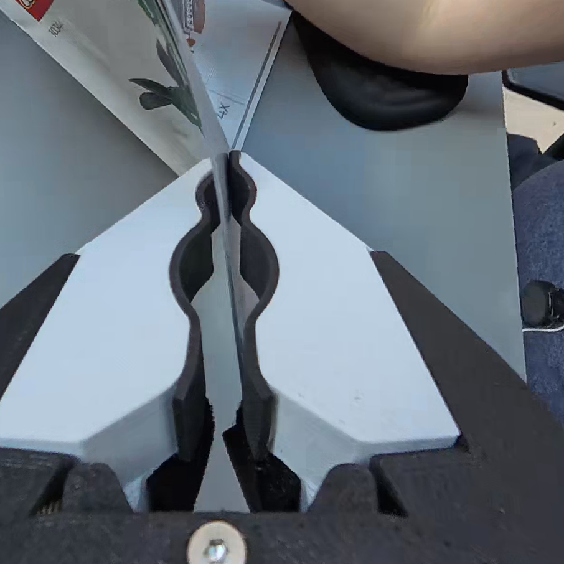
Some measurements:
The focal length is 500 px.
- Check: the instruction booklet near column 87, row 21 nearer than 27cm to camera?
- Yes
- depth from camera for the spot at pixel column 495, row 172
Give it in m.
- Estimated at 0.40m.
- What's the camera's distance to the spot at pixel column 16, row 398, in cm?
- Maybe 7cm.
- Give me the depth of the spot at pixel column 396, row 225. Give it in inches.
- Approximately 14in.
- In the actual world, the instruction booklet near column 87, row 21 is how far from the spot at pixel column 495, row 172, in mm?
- It comes to 334mm.
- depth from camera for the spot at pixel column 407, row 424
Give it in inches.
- Roughly 3in from the viewpoint.
